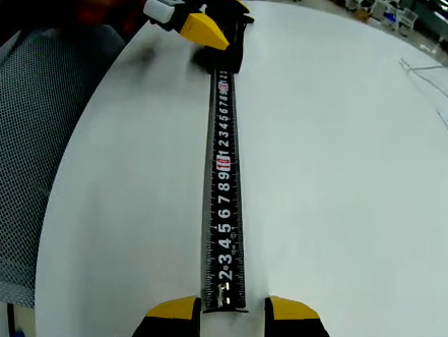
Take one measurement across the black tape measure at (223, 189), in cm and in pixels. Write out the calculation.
Physical span ≈ 2.3 cm
Endpoints: (207, 189), (240, 189)
Span in the image = 240 - 207 = 33 px
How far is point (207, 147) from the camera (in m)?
0.174
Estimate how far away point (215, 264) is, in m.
0.125
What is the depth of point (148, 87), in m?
0.217
